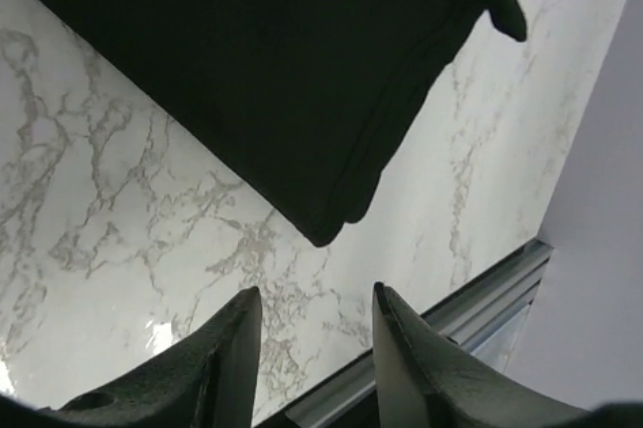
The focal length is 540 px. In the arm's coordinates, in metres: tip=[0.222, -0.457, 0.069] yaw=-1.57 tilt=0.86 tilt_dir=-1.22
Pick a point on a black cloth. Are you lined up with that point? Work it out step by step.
Black cloth: pixel (294, 33)
Where the gripper would land if lowered straight down: (188, 223)
Offset right in the image ~ 0.045 m
Offset up in the image ~ 0.056 m
Image right, in the arm's axes = (cos(yaw), sin(yaw)) = (cos(-1.57), sin(-1.57)) = (0.001, -1.000)
Image up, in the arm's axes = (-sin(yaw), cos(yaw)) = (1.000, 0.001)
Move = offset right * image right + offset up * image up = 0.045 * (0.001, -1.000) + 0.056 * (1.000, 0.001) = (0.056, -0.045) m
New position = tip + move = (0.222, -0.457) + (0.056, -0.045) = (0.278, -0.502) m
Distance to move = sqrt(0.056**2 + (-0.045)**2) = 0.072 m
Lined up (within 0.02 m)? 0.072 >= 0.02, so no
